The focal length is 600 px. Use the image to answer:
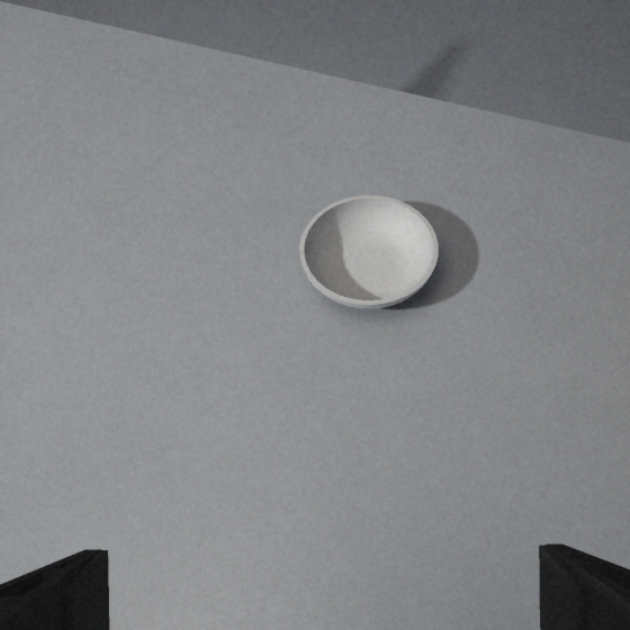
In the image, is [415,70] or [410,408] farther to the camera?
[415,70]

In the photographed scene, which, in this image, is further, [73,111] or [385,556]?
[73,111]

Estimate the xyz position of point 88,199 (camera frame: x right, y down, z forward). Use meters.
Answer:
(-0.169, -0.086, 0.447)

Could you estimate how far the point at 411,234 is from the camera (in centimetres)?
39.5

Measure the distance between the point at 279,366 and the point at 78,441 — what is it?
12.3 cm

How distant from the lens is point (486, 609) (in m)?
0.286

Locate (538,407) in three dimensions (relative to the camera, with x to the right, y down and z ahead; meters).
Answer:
(0.126, 0.052, 0.338)

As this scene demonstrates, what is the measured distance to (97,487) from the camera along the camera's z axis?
33.0 centimetres

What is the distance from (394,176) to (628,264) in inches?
6.62

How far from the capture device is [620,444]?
324 millimetres

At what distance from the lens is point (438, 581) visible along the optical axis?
29.4 centimetres

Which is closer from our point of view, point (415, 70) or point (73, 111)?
point (73, 111)

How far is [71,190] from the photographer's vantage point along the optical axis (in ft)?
1.486

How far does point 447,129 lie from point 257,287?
0.199 metres

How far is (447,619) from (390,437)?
9.3 cm

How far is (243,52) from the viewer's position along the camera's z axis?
1.934 meters

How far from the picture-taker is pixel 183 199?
44.1 cm
